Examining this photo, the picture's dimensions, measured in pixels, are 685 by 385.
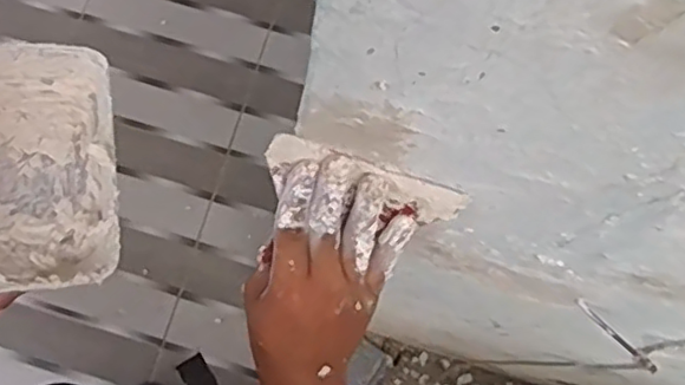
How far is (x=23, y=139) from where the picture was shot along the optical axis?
491 millimetres

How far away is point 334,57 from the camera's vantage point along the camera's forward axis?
295 millimetres

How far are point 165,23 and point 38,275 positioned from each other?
125.4 cm

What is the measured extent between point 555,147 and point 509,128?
24 mm

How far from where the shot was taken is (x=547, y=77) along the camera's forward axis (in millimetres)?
270

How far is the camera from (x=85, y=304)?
1.386m

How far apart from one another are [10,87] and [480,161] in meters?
0.349

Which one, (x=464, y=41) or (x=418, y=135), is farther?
(x=418, y=135)

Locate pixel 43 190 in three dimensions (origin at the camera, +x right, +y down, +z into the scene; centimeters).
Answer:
(-21.6, -0.1, 48.9)

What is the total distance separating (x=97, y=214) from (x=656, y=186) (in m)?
0.347

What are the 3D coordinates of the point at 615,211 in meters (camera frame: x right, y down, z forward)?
(0.143, 0.009, 0.396)

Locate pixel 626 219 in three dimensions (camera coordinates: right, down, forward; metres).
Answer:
(0.153, 0.013, 0.408)

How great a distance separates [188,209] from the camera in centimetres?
147.9

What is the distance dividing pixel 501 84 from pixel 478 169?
110mm

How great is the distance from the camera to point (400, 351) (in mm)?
1498

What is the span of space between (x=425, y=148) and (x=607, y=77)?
0.420 ft

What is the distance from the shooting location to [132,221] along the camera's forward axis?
4.666 ft

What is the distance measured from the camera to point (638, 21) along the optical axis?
0.722ft

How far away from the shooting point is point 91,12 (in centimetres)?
158.5
